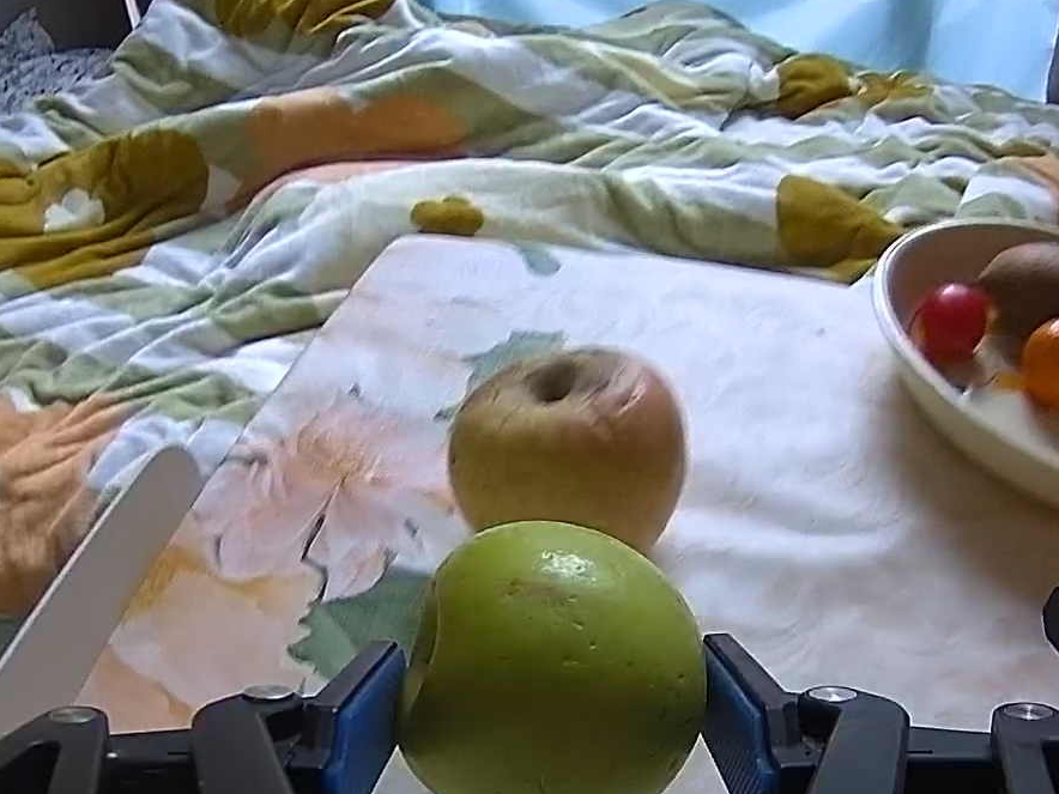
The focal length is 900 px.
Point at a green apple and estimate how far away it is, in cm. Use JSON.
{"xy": [554, 680], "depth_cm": 11.8}
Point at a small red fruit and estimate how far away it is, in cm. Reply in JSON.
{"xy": [954, 319], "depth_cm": 33.3}
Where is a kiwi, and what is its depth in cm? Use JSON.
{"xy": [1040, 280], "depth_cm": 33.2}
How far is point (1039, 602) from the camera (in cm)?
25.6
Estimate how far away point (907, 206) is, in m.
0.828
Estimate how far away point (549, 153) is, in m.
0.893
